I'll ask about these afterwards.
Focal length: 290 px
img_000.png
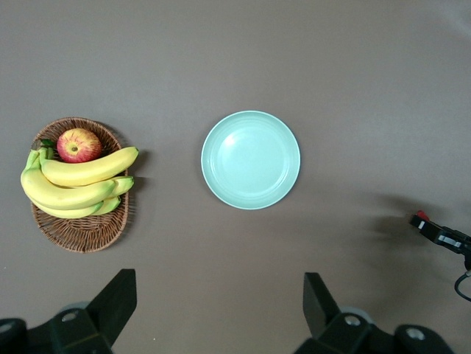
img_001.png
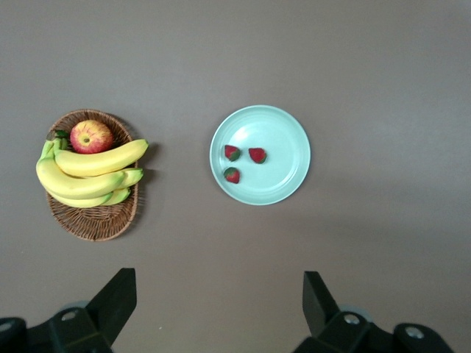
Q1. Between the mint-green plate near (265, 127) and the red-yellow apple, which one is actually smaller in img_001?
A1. red-yellow apple

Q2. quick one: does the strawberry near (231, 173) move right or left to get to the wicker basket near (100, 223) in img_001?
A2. left

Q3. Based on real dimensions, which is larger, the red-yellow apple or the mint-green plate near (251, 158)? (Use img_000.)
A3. mint-green plate

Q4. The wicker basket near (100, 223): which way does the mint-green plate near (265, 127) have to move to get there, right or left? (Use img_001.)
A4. left

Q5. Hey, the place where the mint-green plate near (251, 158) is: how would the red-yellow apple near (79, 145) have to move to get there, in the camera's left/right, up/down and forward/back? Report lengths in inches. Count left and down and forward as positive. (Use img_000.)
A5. -12.8, 0.8, 2.4

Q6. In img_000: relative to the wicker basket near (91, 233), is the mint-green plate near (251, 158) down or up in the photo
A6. up

